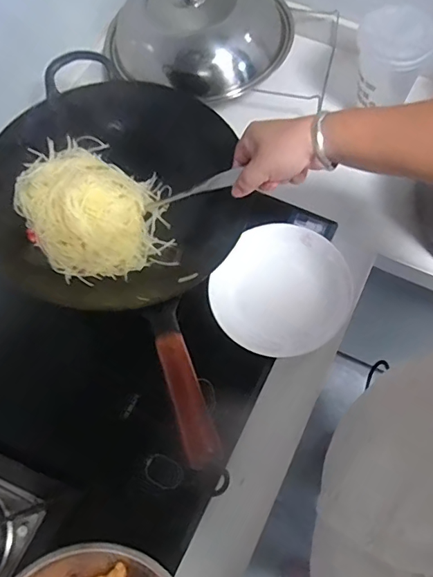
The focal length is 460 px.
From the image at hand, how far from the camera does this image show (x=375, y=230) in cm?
72.6

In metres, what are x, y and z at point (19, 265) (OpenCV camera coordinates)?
(-0.223, -0.028, 0.582)

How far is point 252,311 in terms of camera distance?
669 millimetres

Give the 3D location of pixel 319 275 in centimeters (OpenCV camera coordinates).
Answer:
(16.0, -2.0, 68.8)

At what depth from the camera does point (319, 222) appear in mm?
738

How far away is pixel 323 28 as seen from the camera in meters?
0.873

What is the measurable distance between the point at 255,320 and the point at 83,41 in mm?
700

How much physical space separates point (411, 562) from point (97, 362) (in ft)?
1.829

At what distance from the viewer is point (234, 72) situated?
32.70 inches

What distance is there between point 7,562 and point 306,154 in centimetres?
60.8

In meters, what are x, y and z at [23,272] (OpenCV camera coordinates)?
(-0.216, -0.019, 0.575)

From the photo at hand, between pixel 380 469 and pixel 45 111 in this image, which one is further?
pixel 45 111

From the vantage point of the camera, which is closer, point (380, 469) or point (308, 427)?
point (380, 469)

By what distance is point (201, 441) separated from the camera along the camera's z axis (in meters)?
0.452

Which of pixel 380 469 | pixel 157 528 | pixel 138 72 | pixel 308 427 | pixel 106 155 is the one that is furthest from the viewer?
pixel 308 427

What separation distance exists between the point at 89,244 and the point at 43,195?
0.090 metres

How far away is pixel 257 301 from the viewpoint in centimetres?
67.6

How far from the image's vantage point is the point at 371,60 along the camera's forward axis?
684mm

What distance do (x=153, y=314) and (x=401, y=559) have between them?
36.0 centimetres

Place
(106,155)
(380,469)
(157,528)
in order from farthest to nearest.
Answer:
(106,155)
(157,528)
(380,469)

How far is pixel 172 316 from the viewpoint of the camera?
54.1cm

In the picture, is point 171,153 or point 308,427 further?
point 308,427

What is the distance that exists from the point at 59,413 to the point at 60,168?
34.7 cm
